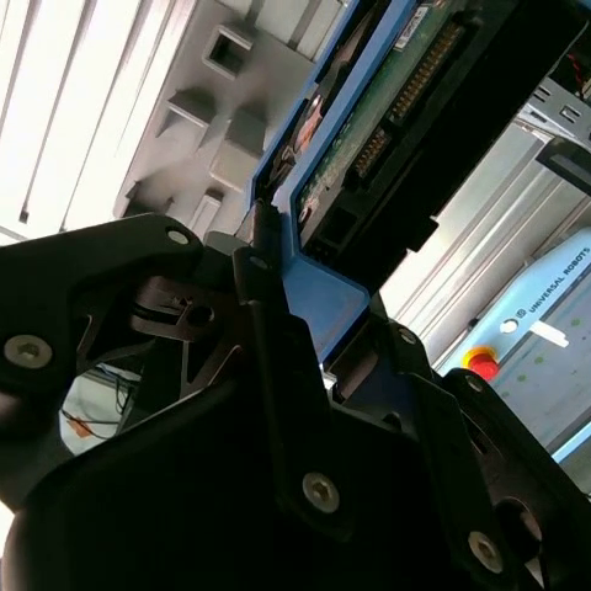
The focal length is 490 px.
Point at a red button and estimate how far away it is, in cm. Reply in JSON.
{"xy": [483, 363], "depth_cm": 49.6}
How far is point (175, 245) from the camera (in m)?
0.109
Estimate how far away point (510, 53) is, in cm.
10.7
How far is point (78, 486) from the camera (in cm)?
6.0
